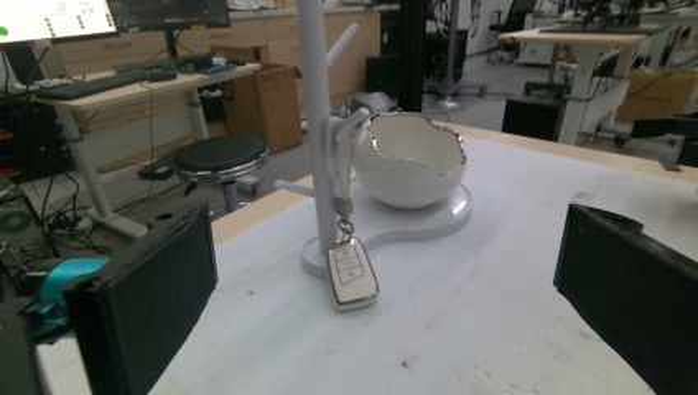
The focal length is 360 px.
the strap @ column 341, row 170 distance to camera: 30.6 cm.
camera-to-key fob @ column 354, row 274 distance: 32.8 cm.
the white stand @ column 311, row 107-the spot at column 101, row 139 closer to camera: The white stand @ column 311, row 107.
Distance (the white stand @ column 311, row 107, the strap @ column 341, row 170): 5.7 cm.
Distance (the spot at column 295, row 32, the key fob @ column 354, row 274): 287.4 cm.
